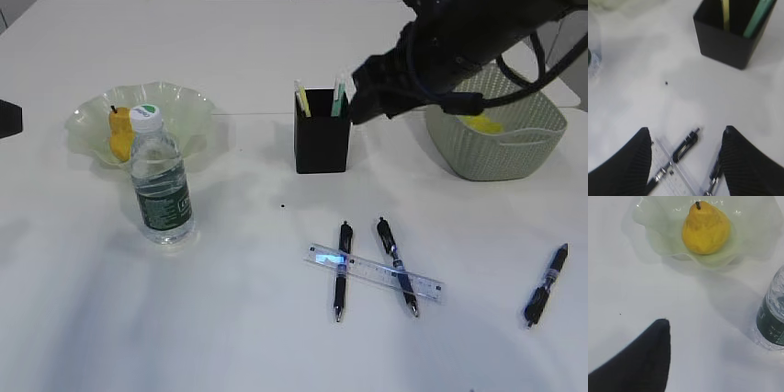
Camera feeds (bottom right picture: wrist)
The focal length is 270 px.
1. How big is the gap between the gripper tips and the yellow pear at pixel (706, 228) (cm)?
around 27.1 cm
